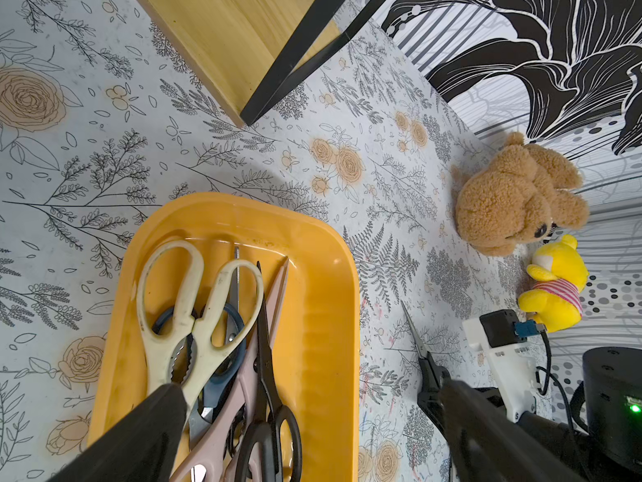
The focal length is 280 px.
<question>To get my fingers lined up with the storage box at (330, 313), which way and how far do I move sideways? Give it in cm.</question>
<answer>right by 2.0 cm</answer>
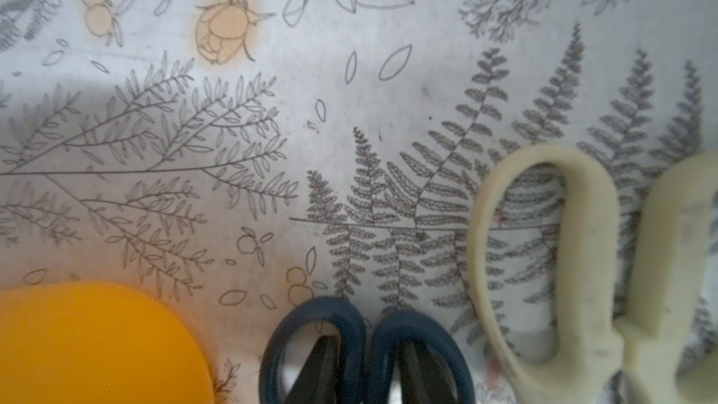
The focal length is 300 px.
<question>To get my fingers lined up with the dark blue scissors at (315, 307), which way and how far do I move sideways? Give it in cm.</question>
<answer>left by 1.7 cm</answer>
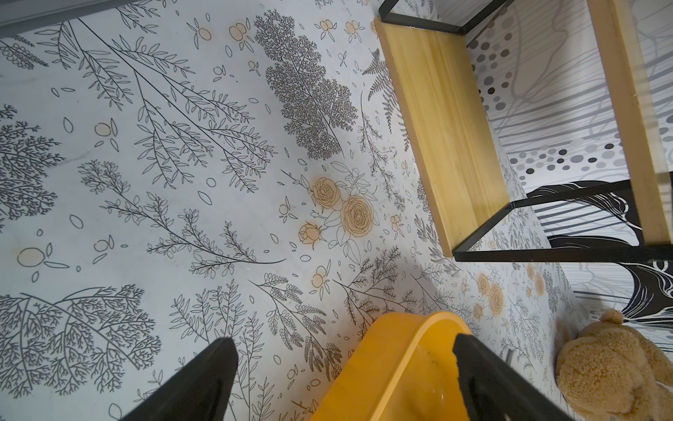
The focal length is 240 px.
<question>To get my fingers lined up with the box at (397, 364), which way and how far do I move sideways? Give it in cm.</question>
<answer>right by 3.8 cm</answer>
